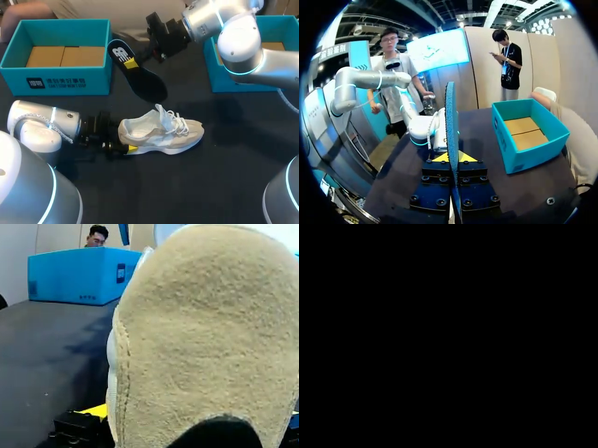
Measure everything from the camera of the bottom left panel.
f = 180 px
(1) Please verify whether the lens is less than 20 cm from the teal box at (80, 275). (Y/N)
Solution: N
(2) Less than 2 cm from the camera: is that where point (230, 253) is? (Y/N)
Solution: N
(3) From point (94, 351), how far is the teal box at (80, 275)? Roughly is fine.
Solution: 27 cm
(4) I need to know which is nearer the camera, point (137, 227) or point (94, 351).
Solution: point (94, 351)
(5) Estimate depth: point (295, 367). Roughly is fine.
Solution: 4 cm
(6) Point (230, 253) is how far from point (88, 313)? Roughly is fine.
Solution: 37 cm
